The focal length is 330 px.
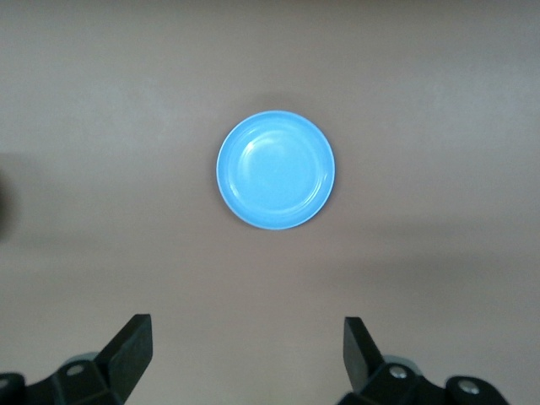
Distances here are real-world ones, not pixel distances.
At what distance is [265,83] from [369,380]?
0.52 m

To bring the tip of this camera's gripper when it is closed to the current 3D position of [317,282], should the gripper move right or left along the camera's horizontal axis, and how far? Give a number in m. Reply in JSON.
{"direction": "right", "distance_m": 0.095}

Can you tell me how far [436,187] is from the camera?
574mm

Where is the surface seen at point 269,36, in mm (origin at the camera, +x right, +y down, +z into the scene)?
(-4, -282, 548)

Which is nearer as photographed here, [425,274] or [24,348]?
[425,274]

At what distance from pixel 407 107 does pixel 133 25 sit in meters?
0.49

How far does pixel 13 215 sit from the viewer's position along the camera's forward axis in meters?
0.60

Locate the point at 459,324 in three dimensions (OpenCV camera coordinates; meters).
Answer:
(0.350, 0.225, 0.604)

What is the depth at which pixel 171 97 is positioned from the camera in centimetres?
56.5

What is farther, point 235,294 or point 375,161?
point 235,294

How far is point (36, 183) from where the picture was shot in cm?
59.0

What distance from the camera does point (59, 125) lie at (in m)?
0.57

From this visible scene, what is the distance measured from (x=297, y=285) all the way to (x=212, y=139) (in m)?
0.31

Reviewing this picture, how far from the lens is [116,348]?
0.391 feet

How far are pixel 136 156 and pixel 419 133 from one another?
499 mm

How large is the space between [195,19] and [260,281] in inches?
18.52

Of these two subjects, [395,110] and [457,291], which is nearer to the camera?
[395,110]

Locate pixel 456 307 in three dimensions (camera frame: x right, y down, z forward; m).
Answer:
(0.341, 0.193, 0.601)

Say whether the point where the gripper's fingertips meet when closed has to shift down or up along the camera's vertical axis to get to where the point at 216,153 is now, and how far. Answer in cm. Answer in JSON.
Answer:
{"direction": "up", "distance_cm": 14.7}

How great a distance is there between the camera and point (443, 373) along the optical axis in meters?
0.62

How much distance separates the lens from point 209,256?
1.968 feet

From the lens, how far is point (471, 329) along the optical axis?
605 millimetres

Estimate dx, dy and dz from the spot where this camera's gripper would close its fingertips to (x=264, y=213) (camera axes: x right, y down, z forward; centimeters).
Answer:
(-0.3, -4.4, 41.1)

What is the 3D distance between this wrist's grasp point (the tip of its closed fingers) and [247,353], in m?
0.51

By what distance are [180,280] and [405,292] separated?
0.42 meters
